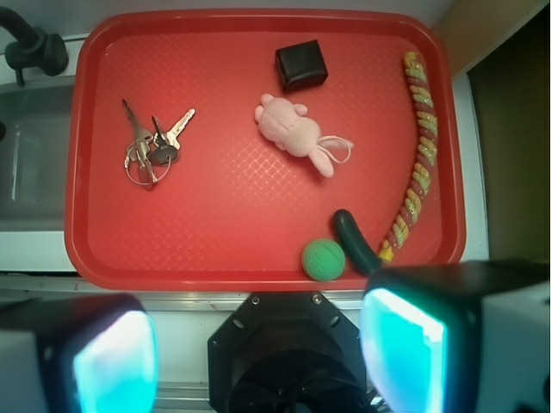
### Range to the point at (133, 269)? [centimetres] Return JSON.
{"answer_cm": 29.1}

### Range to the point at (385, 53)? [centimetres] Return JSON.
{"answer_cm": 31.3}

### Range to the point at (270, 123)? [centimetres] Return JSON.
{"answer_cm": 28.0}

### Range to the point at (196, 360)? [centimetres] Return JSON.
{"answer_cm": 29.3}

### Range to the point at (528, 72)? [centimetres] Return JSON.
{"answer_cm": 24.5}

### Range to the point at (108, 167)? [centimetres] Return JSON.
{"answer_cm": 29.9}

